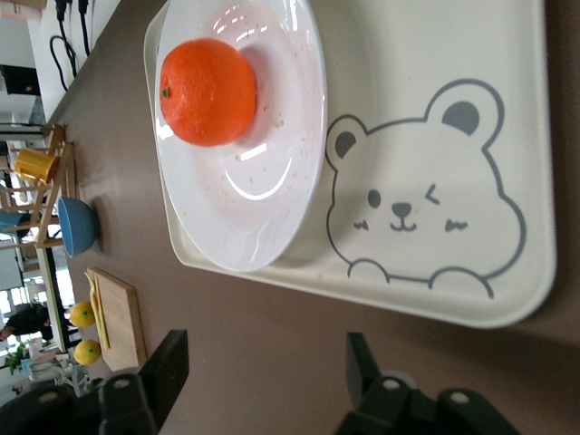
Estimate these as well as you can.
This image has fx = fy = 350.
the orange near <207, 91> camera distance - 0.209 m
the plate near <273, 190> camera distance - 0.262 m
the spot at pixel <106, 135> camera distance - 0.602 m
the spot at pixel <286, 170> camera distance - 0.248 m
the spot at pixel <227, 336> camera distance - 0.372 m
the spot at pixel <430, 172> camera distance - 0.177 m
